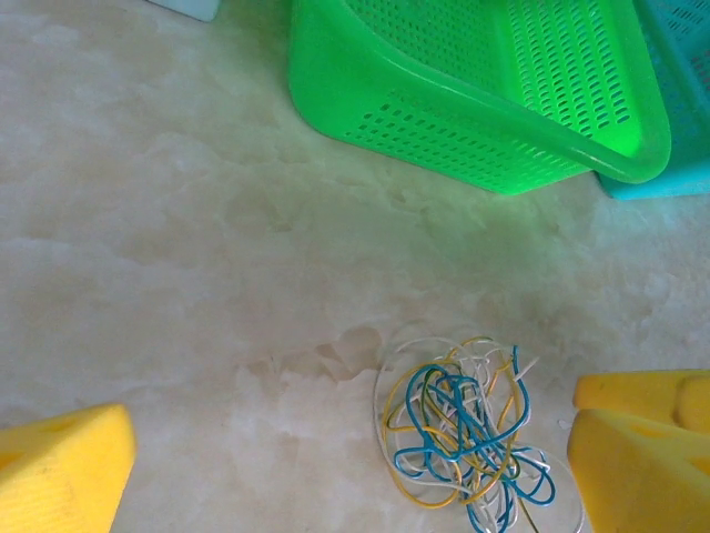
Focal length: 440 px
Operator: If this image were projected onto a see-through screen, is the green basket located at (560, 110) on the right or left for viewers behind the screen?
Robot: left
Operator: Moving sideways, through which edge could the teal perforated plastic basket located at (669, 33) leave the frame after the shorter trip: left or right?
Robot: right
